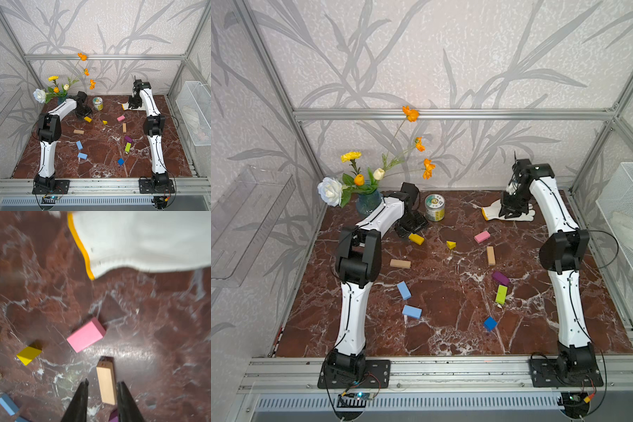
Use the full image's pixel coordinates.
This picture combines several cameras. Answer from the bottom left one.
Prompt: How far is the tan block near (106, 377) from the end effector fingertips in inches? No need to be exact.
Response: 5

